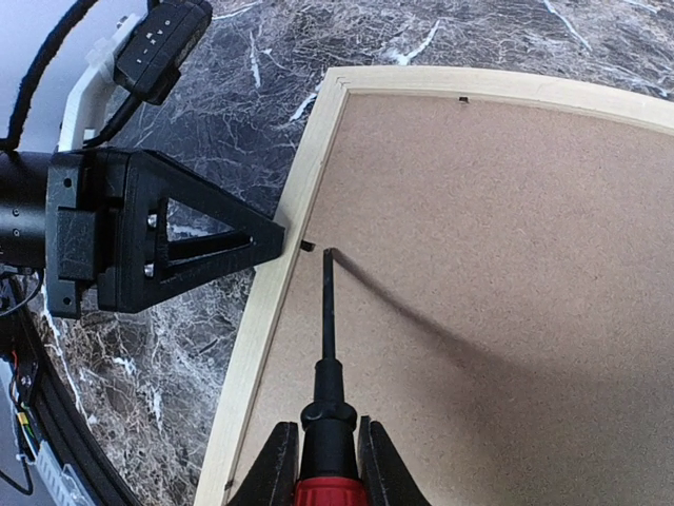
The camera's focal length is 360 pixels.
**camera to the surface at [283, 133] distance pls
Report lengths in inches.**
9.1 in

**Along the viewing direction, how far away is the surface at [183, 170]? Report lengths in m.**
0.152 m

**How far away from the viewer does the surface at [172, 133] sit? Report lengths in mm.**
286 mm

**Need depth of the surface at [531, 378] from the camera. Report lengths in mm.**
123 mm

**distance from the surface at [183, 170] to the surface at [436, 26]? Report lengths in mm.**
194 mm

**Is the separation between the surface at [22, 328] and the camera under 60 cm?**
yep

